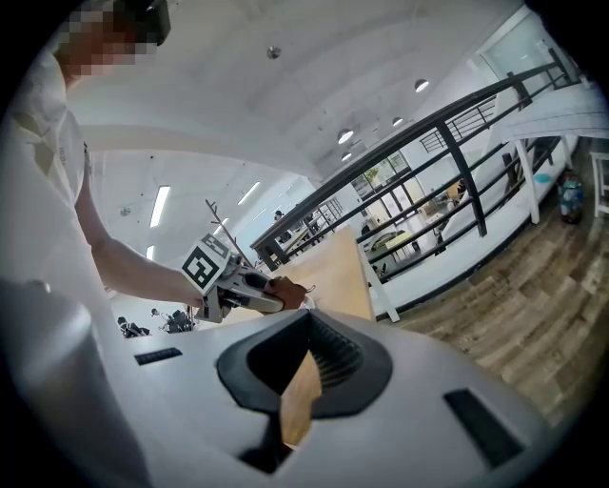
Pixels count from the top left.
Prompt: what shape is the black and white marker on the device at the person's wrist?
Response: It's square.

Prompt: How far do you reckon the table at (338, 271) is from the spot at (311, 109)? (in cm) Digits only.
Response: 471.8

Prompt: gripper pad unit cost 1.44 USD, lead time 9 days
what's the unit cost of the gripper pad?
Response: The gripper pad costs 1.44 USD per unit.

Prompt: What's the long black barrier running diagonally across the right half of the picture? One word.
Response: Railing

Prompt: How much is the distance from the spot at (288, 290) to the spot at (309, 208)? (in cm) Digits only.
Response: 69.0

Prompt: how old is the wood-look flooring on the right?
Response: Can't tell the floor's age from a photo.

